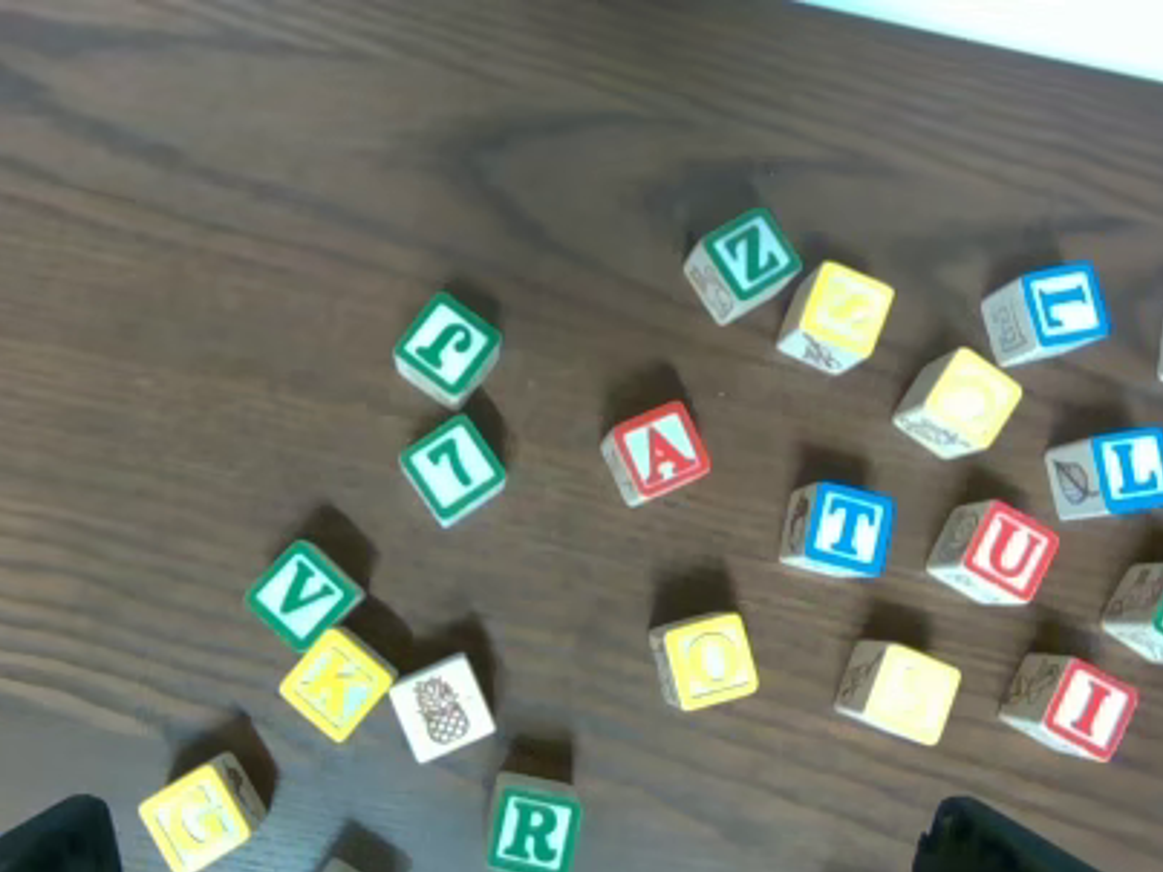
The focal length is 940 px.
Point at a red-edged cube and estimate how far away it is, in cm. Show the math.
Location: (656, 451)
Edge pixels: (614, 471), (695, 435)
Size in the image = sqrt((695 - 614)^2 + (471 - 435)^2) = 89 px
Physical size: about 3.3 cm
Distance = focal length * physical size / size in the image = 940 * 3.3 / 89 = 34.9 cm
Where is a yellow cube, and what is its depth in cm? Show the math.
Location: (341, 677)
Edge pixels: (307, 718), (367, 648)
Size in the image = sqrt((367 - 307)^2 + (718 - 648)^2) = 92 px
Physical size: about 3.3 cm
Distance = focal length * physical size / size in the image = 940 * 3.3 / 92 = 33.7 cm
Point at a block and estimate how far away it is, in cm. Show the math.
Location: (956, 405)
Edge pixels: (927, 448), (988, 361)
Size in the image = sqrt((988 - 927)^2 + (448 - 361)^2) = 106 px
Physical size: about 4.0 cm
Distance = focal length * physical size / size in the image = 940 * 4.0 / 106 = 35.5 cm
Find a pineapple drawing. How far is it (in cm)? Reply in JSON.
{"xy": [437, 703], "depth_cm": 33.7}
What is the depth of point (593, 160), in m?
0.391
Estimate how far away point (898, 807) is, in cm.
37.3
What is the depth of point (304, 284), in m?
0.380
